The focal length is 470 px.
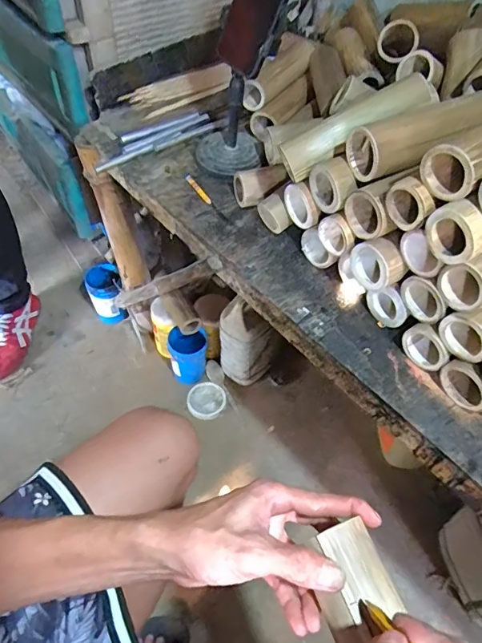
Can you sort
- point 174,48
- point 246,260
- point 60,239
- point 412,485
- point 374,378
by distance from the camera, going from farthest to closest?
point 60,239 > point 412,485 > point 174,48 > point 246,260 > point 374,378

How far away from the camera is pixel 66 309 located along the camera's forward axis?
4.248 feet

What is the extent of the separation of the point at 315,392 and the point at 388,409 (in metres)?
0.60

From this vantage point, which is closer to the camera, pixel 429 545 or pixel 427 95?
pixel 427 95

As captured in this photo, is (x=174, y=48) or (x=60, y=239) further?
(x=60, y=239)

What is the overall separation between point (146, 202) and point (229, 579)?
570 millimetres

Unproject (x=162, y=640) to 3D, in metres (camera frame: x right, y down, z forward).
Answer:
(-0.131, 0.529, 0.784)

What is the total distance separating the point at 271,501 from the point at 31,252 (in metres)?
1.25

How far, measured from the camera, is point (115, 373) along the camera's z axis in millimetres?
1145

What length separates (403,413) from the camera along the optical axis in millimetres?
500

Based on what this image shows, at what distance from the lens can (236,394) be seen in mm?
1135

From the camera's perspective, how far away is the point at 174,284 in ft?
2.47

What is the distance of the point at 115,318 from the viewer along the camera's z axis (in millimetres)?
1231

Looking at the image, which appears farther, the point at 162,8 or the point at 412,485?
the point at 412,485

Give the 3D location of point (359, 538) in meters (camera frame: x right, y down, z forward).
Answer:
(0.084, 0.153, 0.333)

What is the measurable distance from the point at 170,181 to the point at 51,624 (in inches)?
22.87

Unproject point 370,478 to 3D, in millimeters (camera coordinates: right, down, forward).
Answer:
(279, 338, 1020)

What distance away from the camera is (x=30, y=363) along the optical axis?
1179mm

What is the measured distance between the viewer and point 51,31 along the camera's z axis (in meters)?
0.76

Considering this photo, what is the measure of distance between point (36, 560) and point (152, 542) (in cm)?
8.0

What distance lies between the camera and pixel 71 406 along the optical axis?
1.10 metres

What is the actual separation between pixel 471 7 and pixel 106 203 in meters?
0.75

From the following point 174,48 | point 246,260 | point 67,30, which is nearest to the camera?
point 246,260
